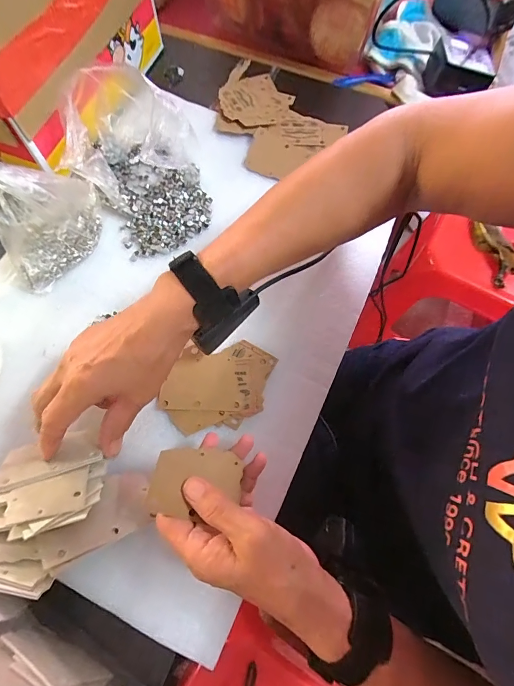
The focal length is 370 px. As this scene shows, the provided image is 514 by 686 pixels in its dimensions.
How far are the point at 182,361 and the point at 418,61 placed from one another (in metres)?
0.606

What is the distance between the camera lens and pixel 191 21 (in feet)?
2.076

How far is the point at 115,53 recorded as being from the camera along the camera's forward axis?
0.449 m

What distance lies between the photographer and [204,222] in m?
0.416

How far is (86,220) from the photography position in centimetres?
40.5

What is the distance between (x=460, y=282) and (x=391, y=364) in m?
0.410

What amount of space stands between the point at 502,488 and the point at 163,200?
16.06 inches

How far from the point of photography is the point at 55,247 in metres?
0.387

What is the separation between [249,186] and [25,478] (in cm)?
37.2

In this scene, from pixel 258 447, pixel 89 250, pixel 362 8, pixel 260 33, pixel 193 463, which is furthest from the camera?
pixel 260 33

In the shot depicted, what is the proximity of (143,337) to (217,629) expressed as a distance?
0.811 ft

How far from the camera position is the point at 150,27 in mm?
496

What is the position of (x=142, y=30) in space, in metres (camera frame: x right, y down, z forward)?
(-0.152, -0.413, 0.489)

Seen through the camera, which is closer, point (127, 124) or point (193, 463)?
point (193, 463)

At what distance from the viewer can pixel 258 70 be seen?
52.6 cm

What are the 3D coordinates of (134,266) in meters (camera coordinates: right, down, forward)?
(-0.133, -0.083, 0.400)

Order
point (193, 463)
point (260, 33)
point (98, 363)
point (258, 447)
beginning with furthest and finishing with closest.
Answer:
1. point (260, 33)
2. point (258, 447)
3. point (193, 463)
4. point (98, 363)

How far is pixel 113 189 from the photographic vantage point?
389mm

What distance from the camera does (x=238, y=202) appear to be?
42.9cm

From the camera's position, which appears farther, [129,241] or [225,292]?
[129,241]

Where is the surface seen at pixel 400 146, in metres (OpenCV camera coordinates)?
(0.102, -0.140, 0.263)

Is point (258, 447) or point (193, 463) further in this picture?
point (258, 447)

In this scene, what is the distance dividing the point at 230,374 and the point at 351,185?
19.4 centimetres
